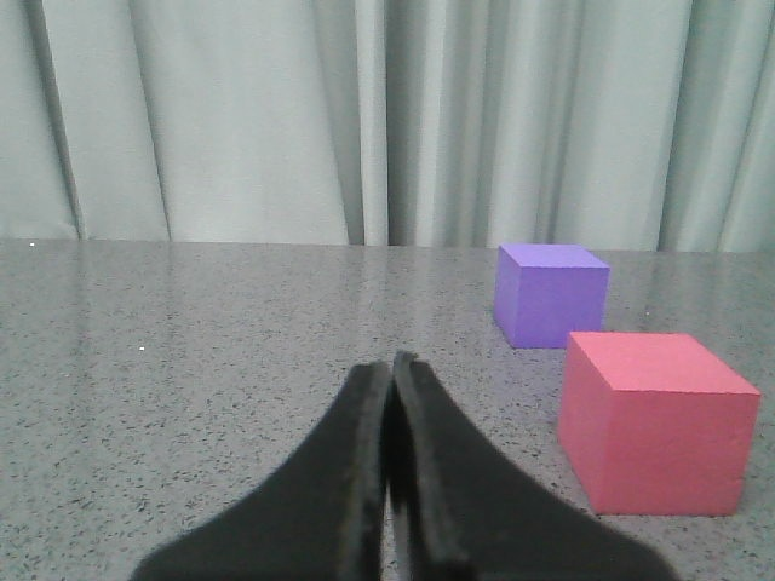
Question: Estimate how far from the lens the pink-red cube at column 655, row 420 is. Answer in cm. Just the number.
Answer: 24.0

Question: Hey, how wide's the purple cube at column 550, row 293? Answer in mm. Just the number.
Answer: 82

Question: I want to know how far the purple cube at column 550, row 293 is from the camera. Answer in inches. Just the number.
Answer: 15.8

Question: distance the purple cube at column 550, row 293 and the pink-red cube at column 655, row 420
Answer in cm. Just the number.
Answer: 16.6

